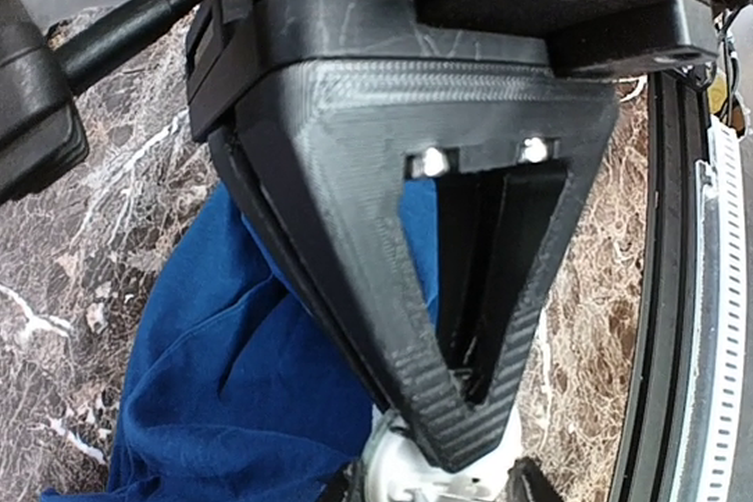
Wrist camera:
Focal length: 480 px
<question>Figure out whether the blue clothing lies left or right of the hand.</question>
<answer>Going by the photo, left.</answer>
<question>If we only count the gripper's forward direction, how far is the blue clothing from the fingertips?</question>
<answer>Looks like 0.089 metres.</answer>
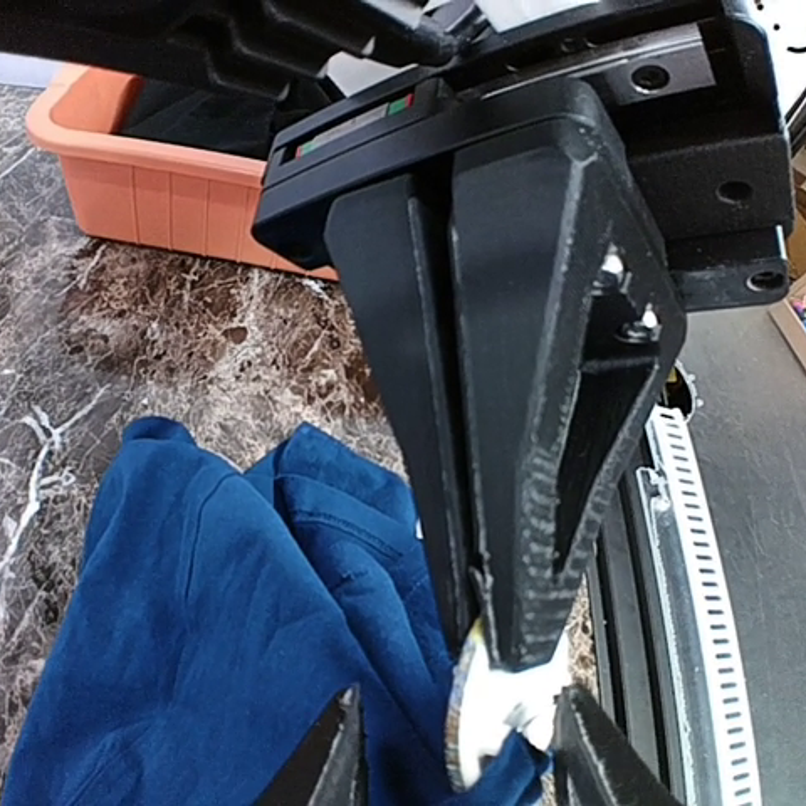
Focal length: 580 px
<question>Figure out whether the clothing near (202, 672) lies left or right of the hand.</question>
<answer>Going by the photo, left.</answer>
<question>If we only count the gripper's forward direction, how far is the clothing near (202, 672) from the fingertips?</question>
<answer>Looks like 0.063 metres.</answer>
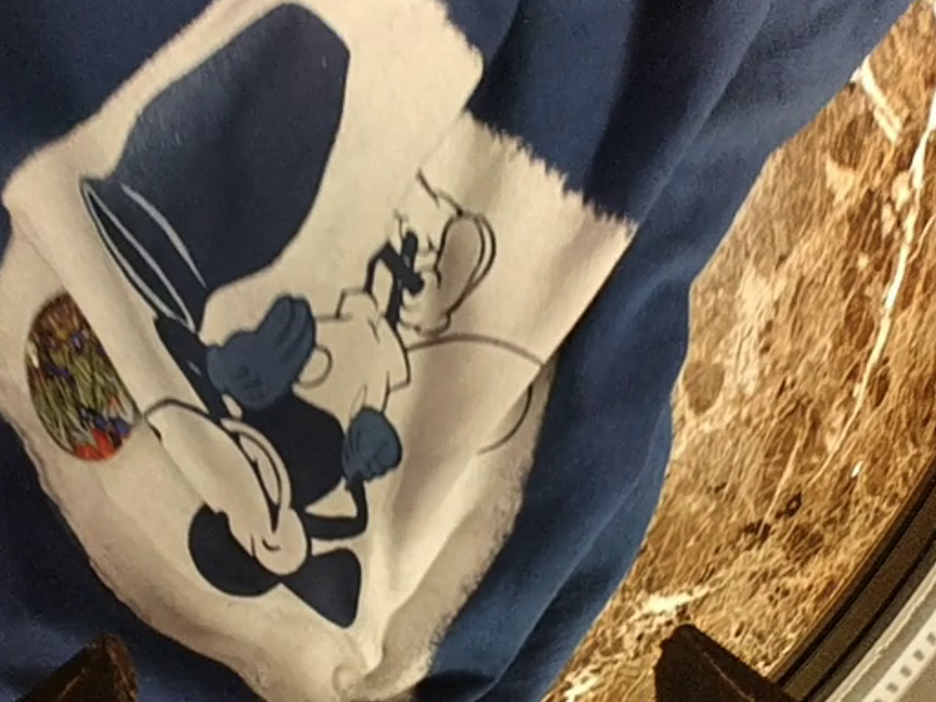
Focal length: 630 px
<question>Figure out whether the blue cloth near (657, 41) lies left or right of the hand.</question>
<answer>Going by the photo, right.</answer>
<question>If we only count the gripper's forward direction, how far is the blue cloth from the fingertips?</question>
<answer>Looks like 0.089 metres.</answer>
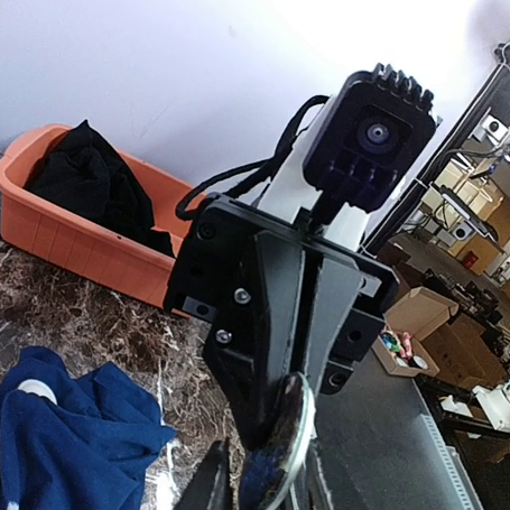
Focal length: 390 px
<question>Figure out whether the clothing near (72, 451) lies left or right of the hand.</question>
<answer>Going by the photo, left.</answer>
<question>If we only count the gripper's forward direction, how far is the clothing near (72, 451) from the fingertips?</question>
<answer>Looks like 0.096 metres.</answer>
